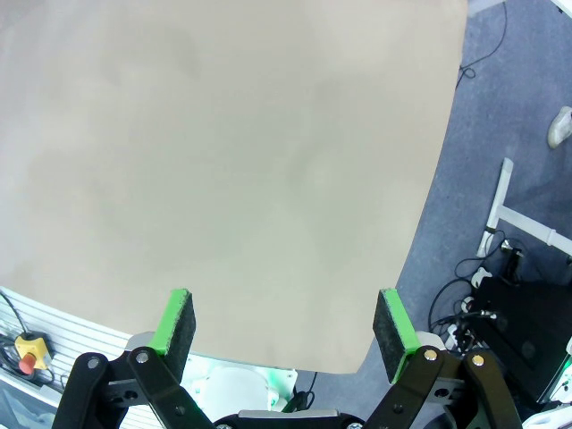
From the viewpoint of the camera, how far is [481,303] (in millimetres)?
1374

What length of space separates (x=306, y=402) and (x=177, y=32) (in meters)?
0.806

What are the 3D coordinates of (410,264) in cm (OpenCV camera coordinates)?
(59.0, 20.6, 146.4)

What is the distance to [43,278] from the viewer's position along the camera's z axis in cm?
41.6

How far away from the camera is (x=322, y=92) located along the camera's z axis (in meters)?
0.366

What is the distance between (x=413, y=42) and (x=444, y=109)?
9.7 cm

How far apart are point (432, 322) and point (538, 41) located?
165.0cm

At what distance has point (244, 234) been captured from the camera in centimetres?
41.2

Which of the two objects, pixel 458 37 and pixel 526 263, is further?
pixel 526 263

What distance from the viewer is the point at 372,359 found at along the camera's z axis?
5.148 feet

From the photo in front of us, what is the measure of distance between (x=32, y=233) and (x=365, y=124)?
1.663 feet

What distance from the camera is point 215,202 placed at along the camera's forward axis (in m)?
0.398

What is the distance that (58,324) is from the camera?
601 millimetres

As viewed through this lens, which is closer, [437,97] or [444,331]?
[437,97]

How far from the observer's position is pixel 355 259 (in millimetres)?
431

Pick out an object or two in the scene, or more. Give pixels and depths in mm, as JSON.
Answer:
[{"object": "brown table", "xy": [222, 143], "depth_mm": 378}]

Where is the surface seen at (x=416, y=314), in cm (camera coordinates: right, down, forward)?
(67.4, 47.8, 154.8)

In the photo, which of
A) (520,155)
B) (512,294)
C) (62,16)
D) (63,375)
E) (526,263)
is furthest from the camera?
(526,263)
